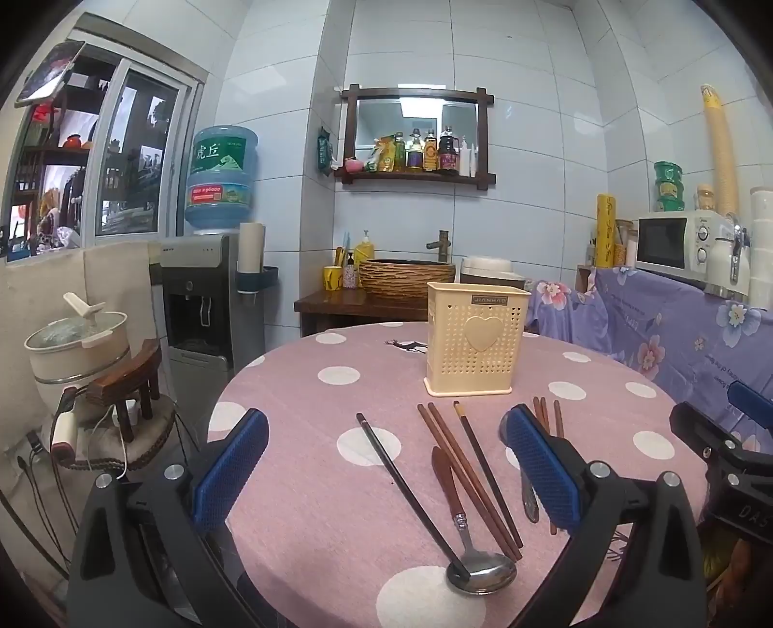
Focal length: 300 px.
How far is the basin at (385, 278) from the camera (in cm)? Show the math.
Actual size ≈ 13.3 cm
Edge pixels: (406, 298), (407, 260)
Size in the image = √((407 - 406)² + (298 - 260)²) = 38 px
Depth = focal length × actual size / size in the image = 300 × 13.3 / 38 = 105.0 cm
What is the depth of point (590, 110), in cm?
105.0
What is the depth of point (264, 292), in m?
1.13
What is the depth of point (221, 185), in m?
0.82
